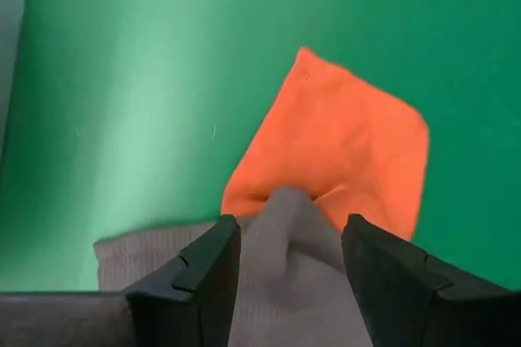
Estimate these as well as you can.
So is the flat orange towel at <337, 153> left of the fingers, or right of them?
right

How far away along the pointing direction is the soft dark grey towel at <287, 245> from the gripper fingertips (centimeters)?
8.6

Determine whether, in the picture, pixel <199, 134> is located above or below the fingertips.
above

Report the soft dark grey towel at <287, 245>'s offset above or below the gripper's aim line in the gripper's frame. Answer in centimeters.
down by 6.0

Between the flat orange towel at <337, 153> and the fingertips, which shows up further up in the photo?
the flat orange towel at <337, 153>

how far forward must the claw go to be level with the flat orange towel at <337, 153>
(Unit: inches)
5.0

